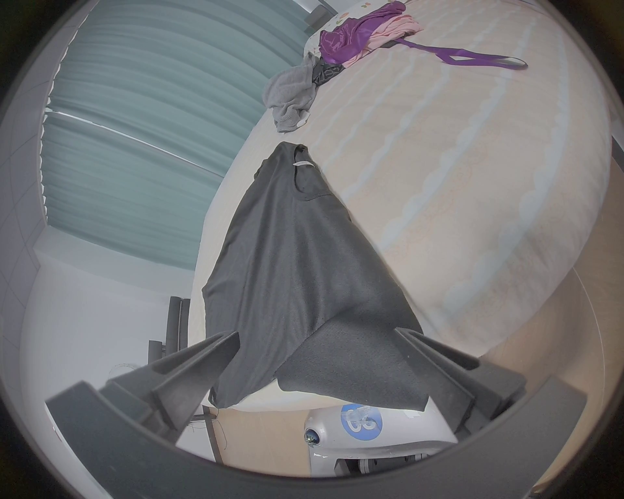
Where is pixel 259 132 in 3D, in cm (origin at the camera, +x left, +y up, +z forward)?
(28.1, 63.2, 77.5)

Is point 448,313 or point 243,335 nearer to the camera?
point 448,313

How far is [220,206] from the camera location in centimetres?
86.7

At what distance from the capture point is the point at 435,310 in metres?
0.100

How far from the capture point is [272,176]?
34.7 cm

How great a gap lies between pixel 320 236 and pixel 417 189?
11.3cm

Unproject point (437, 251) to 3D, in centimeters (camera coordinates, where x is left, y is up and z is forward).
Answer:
(-9.5, -0.2, 10.9)

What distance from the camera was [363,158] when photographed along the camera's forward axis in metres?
0.188

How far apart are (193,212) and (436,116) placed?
7.191 ft

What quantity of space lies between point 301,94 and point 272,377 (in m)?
0.619

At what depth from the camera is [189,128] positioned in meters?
1.061

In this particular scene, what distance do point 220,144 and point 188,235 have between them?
4.118 feet

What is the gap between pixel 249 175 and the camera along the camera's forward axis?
22.40 inches

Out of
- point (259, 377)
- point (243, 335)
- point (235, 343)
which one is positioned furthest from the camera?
point (243, 335)

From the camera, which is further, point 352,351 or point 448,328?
point 352,351

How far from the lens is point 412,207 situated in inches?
5.20

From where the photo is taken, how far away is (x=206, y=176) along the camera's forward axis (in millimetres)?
1451

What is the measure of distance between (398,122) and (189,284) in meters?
2.846

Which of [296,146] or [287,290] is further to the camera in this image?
[296,146]

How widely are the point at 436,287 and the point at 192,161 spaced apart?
1.906 m

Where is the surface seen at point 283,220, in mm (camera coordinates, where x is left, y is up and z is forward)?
(45, 47, 271)

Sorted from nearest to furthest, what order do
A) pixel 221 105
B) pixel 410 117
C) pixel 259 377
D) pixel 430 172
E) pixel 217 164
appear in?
pixel 430 172, pixel 410 117, pixel 259 377, pixel 221 105, pixel 217 164

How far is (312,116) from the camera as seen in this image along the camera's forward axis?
33.0 cm
